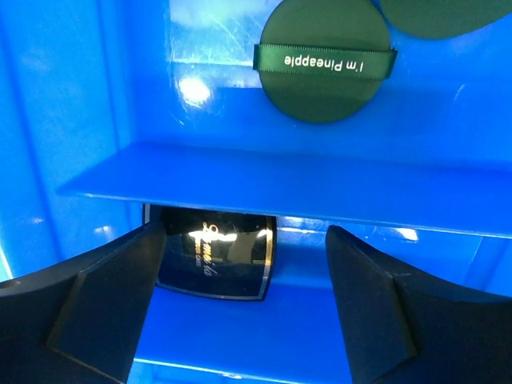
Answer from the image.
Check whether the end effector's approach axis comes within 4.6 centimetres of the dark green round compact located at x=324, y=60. no
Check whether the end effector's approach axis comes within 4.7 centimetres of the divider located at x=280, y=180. yes
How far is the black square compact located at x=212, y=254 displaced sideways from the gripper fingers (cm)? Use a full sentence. Lining my fingers up with the black square compact located at x=212, y=254 takes a sideways move of 1.6 centimetres to the left.
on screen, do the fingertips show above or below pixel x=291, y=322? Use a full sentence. In the picture, the fingertips are above pixel x=291, y=322.
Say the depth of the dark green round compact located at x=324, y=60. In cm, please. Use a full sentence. The picture puts the dark green round compact located at x=324, y=60 at a depth of 12.4 centimetres.
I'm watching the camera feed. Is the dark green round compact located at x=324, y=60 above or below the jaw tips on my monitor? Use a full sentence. The dark green round compact located at x=324, y=60 appears above the jaw tips in the picture.
